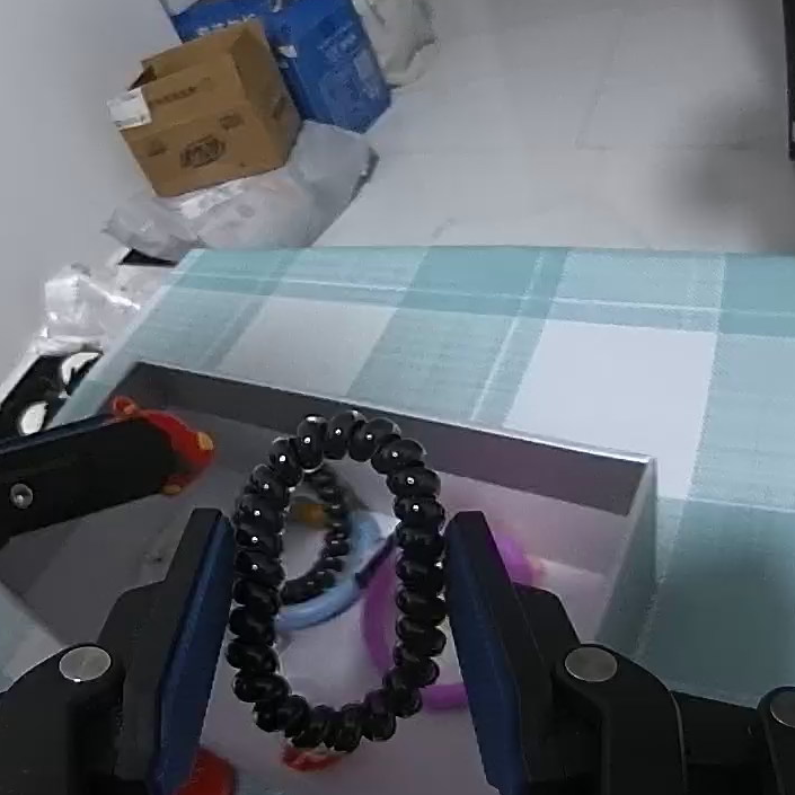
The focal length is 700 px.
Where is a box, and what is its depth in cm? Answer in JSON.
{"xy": [208, 113], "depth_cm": 109.8}
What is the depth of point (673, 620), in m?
0.169
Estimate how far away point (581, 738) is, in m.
0.067
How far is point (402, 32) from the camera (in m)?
1.500
